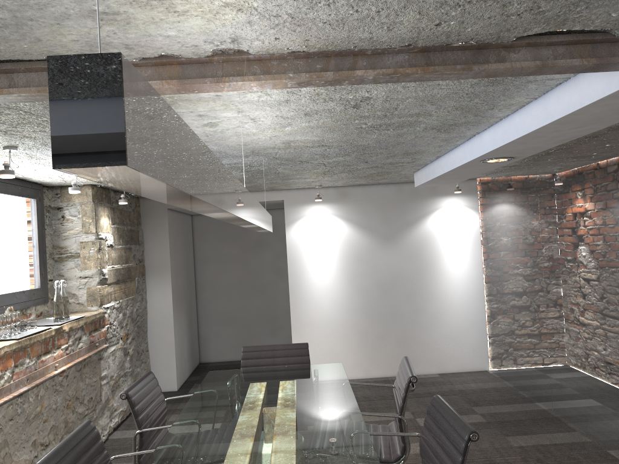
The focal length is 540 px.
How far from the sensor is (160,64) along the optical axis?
67.7 inches

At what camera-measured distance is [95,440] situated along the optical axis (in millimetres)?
2258

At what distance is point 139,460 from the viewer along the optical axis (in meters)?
2.70

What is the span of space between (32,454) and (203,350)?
4.01 meters

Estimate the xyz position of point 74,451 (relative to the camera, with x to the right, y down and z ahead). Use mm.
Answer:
(-908, 845, 2067)

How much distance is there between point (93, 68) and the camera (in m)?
0.53

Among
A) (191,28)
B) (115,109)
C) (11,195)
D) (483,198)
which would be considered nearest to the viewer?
(115,109)

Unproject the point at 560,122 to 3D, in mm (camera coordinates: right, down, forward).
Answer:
(1124, -491, 2400)

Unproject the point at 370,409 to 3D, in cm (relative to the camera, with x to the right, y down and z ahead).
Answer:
(56, 161, 486)

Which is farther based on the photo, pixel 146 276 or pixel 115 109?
pixel 146 276

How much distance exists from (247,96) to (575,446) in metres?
3.35

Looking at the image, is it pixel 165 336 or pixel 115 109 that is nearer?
pixel 115 109

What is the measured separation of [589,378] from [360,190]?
2.98 metres

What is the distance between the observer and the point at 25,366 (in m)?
3.23

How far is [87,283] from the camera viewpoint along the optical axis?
457cm

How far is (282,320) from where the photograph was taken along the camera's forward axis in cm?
730

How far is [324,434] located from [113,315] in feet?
10.1

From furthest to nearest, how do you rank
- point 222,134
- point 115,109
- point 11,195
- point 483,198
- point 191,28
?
point 483,198
point 11,195
point 222,134
point 191,28
point 115,109

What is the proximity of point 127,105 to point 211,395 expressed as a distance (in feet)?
9.00

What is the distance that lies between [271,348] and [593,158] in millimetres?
2577

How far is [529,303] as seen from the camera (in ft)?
15.8

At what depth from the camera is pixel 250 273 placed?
7.30 m
